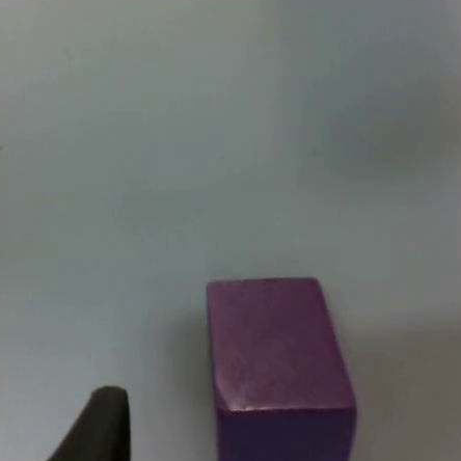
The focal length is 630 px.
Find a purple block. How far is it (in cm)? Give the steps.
Location: (286, 405)
Edge pixels: (215, 390), (349, 381)
Size in the image = √((349 − 215)² + (390 − 381)²) = 134 px
Real size ≈ 2.7 cm
Depth = focal length × real size ÷ size in the image = 630 × 2.7 ÷ 134 = 12.7 cm
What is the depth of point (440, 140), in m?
0.160
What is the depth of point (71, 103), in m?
0.165
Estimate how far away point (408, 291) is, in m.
0.156
